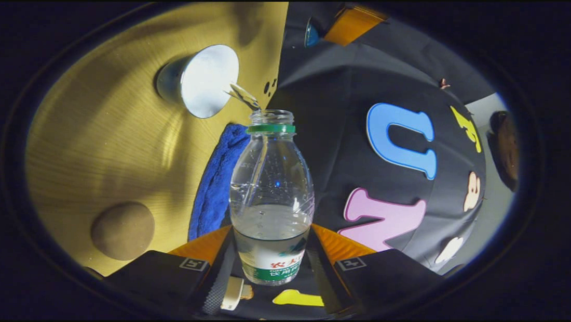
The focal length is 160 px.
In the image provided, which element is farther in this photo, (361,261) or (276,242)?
(276,242)

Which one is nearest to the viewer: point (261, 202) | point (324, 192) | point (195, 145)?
point (261, 202)

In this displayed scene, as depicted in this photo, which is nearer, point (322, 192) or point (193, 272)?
point (193, 272)

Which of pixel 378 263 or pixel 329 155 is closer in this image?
pixel 378 263

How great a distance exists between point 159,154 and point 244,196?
115 millimetres

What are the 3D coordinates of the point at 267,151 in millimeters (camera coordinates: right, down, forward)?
(-12, -7, 104)

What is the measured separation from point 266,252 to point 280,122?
0.108m

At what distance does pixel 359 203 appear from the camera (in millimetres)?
450

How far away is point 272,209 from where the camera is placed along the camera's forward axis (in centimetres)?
9.7

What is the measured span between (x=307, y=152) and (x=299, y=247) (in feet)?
1.515

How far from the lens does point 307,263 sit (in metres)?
0.390

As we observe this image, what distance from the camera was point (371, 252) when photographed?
0.252ft

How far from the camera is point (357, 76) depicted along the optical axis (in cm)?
50.3

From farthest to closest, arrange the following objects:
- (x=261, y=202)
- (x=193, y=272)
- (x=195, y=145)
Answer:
(x=195, y=145) → (x=261, y=202) → (x=193, y=272)

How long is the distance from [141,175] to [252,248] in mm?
131

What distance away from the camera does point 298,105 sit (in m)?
0.611

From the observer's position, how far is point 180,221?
195 millimetres

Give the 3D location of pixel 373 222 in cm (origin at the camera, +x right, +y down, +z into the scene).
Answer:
(30.0, 22.0, 41.6)

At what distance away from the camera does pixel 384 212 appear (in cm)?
42.3

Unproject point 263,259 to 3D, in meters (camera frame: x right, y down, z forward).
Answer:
(-0.016, 0.088, 0.099)

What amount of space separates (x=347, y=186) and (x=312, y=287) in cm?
42.5

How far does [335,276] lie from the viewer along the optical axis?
0.058 meters

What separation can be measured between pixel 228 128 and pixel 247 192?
218mm
